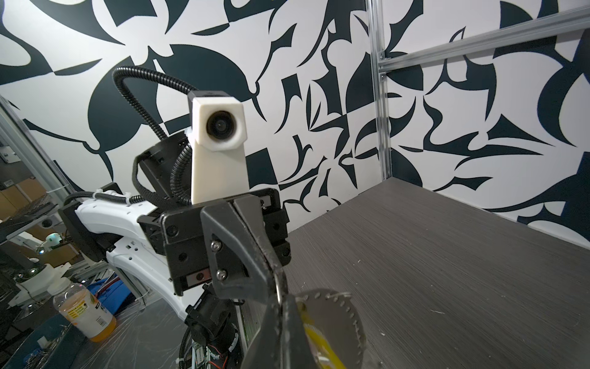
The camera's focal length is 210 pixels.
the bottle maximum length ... 20 cm
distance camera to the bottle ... 54 cm
